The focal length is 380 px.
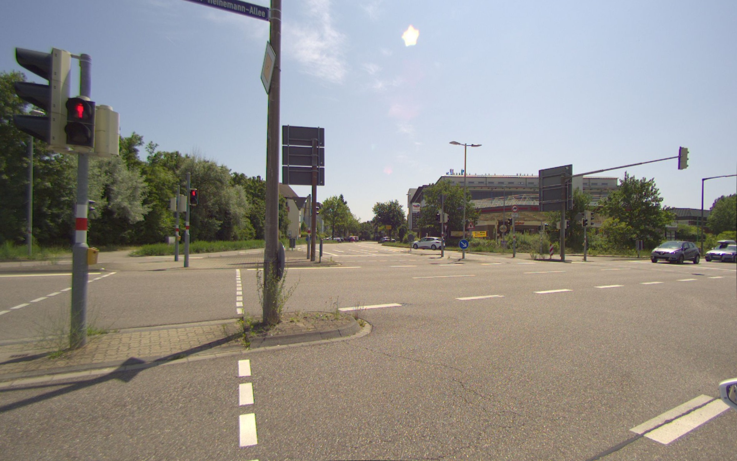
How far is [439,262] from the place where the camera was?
18.6 m

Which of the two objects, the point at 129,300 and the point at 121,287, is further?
the point at 121,287

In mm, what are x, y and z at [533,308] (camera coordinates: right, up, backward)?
(3300, -1465, -7692)

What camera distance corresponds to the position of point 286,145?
19.5 m

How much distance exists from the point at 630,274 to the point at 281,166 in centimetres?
1645

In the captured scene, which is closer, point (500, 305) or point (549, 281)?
point (500, 305)

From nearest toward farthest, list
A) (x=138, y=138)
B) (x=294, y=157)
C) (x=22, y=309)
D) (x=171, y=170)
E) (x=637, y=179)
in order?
1. (x=22, y=309)
2. (x=294, y=157)
3. (x=138, y=138)
4. (x=171, y=170)
5. (x=637, y=179)

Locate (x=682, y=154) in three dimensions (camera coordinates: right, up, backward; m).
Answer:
(17.52, 4.24, -21.25)

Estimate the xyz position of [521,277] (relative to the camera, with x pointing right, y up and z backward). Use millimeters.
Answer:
(5148, -1473, -13003)

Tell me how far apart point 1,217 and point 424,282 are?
23.6 meters

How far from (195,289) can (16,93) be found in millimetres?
5109

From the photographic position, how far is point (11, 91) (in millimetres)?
4468

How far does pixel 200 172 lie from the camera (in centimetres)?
3950

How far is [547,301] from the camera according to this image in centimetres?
856

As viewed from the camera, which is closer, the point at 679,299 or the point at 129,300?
the point at 129,300

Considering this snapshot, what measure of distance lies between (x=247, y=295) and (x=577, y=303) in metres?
7.28

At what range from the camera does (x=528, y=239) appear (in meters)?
45.1

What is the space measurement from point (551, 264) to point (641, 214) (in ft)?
111

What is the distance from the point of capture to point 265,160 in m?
5.80

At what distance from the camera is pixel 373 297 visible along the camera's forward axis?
841cm

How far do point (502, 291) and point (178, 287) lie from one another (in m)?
8.09

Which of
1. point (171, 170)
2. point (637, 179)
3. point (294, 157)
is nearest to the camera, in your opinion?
point (294, 157)

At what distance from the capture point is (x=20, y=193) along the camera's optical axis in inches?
844
